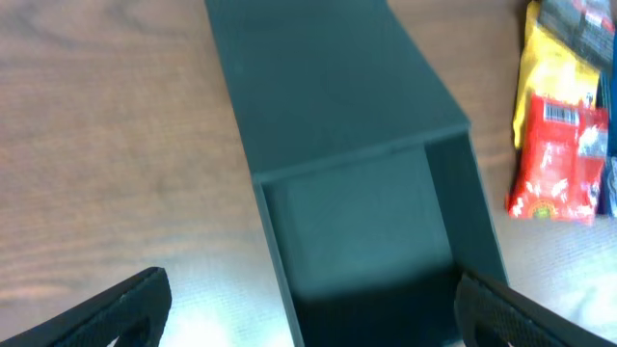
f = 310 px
Operator: In the image from the wrist camera, what shift lines the gripper up on the yellow packet? Roughly is fine.
Robot: Slide 29 centimetres right and 2 centimetres up.
Operator: How far is it, along the gripper's heading, from the fingertips to the yellow packet? Roughly is fine.
Robot: Roughly 30 centimetres ahead of the tips.
